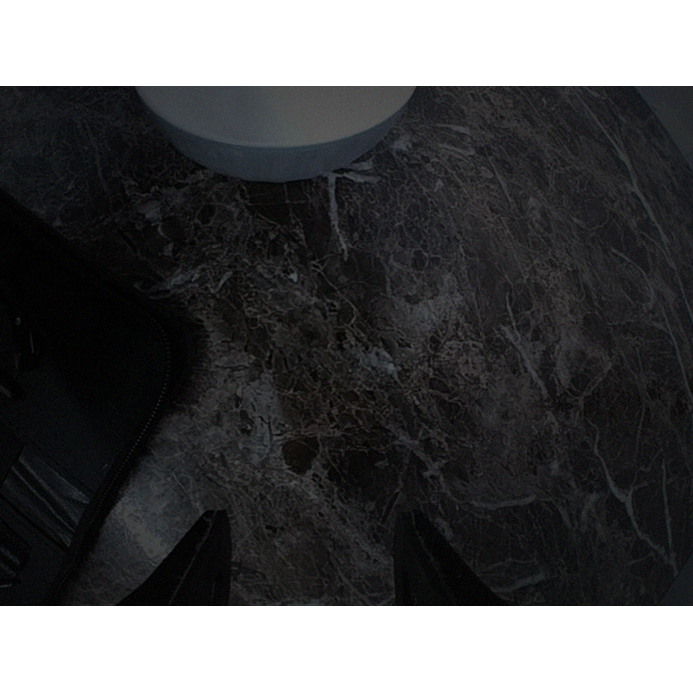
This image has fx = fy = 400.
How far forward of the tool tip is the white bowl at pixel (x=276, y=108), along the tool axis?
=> 3.1in.
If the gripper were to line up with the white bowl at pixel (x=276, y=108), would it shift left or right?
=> Left.
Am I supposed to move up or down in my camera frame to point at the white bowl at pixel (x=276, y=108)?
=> Up.
